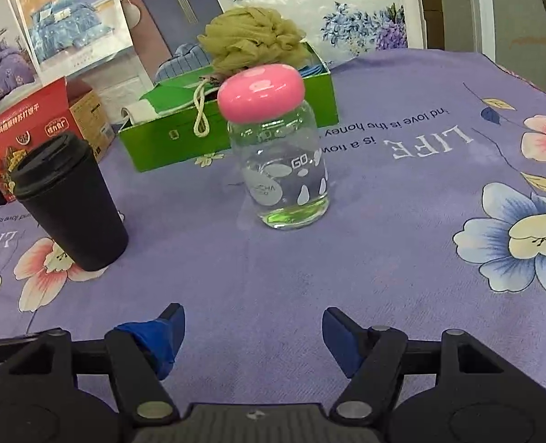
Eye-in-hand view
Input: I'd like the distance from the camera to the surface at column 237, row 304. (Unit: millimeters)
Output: 230 millimeters
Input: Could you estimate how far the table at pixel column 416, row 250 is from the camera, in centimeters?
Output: 23 centimeters
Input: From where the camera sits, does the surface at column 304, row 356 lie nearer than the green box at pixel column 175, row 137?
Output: yes
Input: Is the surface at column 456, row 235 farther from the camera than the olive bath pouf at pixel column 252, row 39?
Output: no
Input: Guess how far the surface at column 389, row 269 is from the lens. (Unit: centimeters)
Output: 22 centimeters
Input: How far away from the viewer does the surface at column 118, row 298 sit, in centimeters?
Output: 26 centimeters
